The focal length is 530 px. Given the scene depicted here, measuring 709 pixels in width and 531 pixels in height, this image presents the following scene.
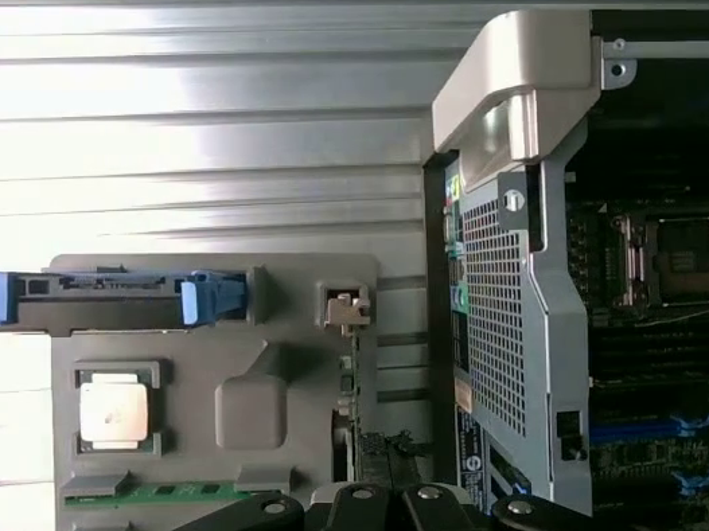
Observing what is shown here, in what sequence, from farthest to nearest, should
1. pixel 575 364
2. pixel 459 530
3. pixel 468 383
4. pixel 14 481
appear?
pixel 14 481 > pixel 468 383 > pixel 575 364 > pixel 459 530

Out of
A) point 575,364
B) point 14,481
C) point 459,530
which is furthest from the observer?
point 14,481

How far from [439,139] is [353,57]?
10.9cm

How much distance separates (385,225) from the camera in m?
0.37

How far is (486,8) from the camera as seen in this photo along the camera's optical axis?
0.38m

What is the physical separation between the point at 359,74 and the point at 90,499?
332 millimetres

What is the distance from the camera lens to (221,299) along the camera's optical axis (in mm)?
252

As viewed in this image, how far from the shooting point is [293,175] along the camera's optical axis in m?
0.37

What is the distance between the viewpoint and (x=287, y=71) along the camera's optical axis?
372mm

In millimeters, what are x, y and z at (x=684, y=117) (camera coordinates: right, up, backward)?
(217, 98, -347)

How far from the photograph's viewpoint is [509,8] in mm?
379

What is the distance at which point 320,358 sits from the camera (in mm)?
364

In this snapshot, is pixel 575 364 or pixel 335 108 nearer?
pixel 575 364

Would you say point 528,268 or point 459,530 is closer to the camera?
point 459,530

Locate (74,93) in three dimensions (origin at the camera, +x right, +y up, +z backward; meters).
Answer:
(-0.191, 0.117, -0.366)

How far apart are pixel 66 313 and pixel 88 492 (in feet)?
0.59

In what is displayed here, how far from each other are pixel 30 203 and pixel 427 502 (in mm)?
362

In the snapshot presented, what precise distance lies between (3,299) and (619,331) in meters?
0.35

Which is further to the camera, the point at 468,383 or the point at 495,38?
the point at 468,383

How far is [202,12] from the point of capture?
14.59 inches

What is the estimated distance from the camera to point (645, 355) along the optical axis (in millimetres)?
358

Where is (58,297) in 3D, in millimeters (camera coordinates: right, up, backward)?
(-117, -13, -209)

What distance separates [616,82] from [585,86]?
0.047 feet
